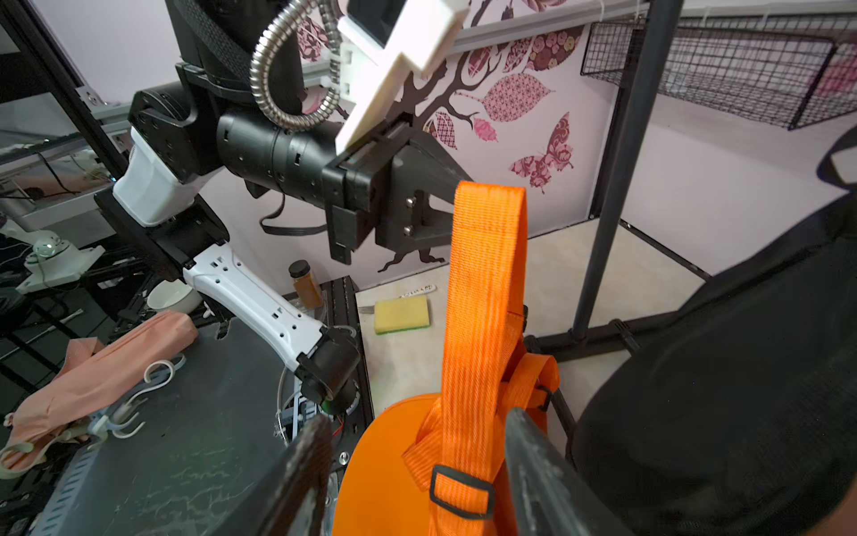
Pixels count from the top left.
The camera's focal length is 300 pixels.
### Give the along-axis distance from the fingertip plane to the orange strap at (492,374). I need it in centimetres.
7.1 centimetres

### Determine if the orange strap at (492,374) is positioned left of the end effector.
no

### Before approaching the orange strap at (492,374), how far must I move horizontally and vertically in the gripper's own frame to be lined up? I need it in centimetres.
4.4 centimetres to the right and 5.3 centimetres down

